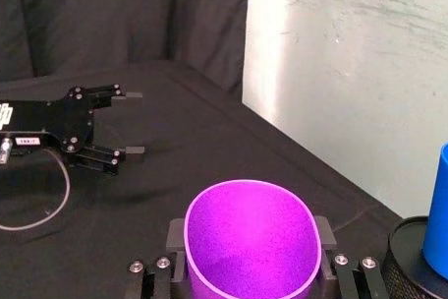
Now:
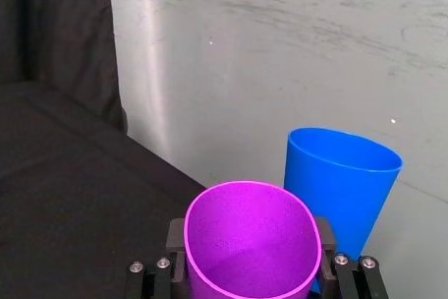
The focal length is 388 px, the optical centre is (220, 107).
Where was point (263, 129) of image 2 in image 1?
[380, 128]
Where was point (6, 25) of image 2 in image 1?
[160, 9]
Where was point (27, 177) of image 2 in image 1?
[182, 140]
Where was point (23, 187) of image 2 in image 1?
[181, 147]
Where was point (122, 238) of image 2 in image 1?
hidden
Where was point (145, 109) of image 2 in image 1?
[258, 96]
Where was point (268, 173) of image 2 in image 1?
[379, 172]
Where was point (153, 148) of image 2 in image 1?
hidden
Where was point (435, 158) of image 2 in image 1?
out of view
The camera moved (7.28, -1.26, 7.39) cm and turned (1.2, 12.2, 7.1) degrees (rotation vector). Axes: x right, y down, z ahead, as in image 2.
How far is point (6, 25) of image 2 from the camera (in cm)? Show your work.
Match in image 1: (160, 9)
Lens distortion: small
Corrected for the turn = (160, 9) rotated by (-1.2, -12.2, -7.1) degrees = (60, 26)
Shift in x = 60 − 6 = 54 px
Pixels from centre = 60 − 220 = -160 px
Depth = (focal length × move right − pixels from centre × move ahead) ÷ shift = (388 × 7.28 − (-160) × 7.39) ÷ 54 = (2824.64 − (-1182.4)) ÷ 54 = 4007.04 ÷ 54 = 74.2 cm
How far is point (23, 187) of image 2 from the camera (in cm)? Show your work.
Match in image 1: (181, 147)
Lens distortion: small
Corrected for the turn = (181, 147) rotated by (-1.2, -12.2, -7.1) degrees = (101, 167)
Shift in x = 101 − 23 = 78 px
Pixels from centre = 101 − 220 = -119 px
Depth = (focal length × move right − pixels from centre × move ahead) ÷ shift = (388 × 7.28 − (-119) × 7.39) ÷ 78 = (2824.64 − (-879.41)) ÷ 78 = 3704.05 ÷ 78 = 47.5 cm
